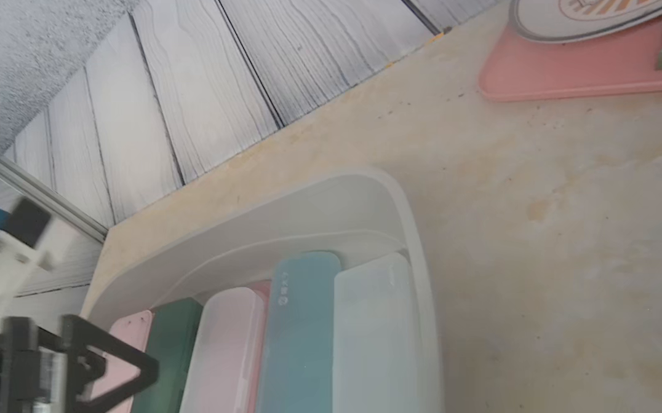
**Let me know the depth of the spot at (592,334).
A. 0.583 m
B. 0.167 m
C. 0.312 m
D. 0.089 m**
C. 0.312 m

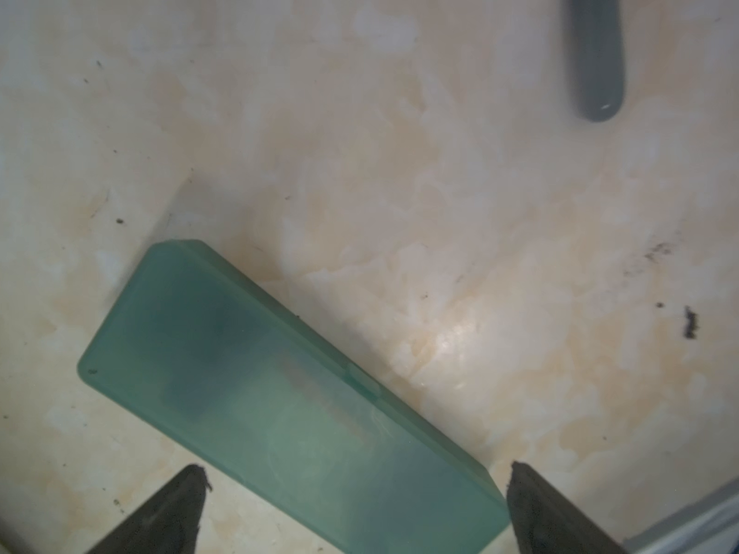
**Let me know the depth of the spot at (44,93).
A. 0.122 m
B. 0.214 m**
A. 0.122 m

